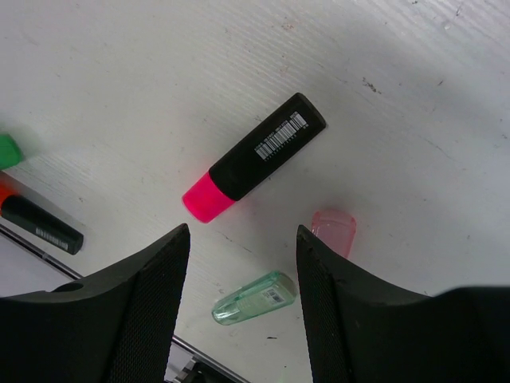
the pink-ended highlighter at (296,121) side relative to gripper (left/right) - Right
the pink-ended highlighter at (296,121) ahead of fingertips along the approach axis - 5.2 centimetres
